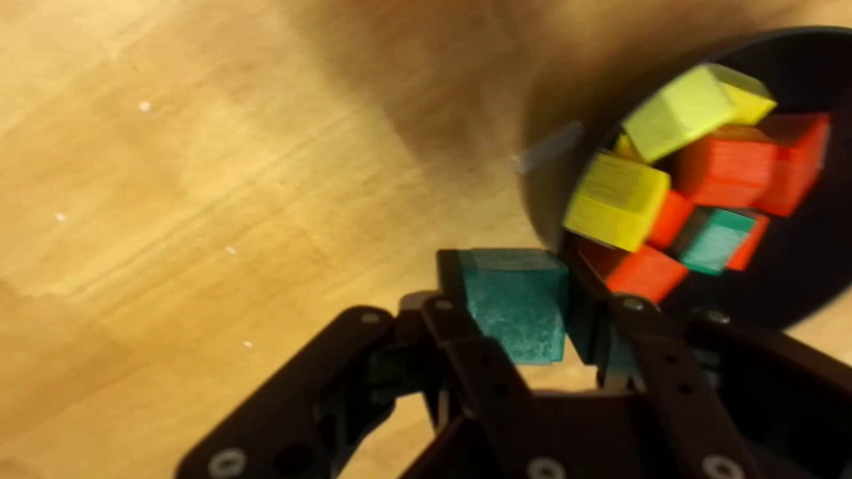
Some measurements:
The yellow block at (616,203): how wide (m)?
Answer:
0.038m.
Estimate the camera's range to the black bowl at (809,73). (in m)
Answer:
0.212m.
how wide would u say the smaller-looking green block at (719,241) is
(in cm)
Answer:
2.9cm.
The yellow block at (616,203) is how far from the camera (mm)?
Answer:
223mm.
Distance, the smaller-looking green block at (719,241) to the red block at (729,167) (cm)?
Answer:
4.2cm.
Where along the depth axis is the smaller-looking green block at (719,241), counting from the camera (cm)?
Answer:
24.4cm.
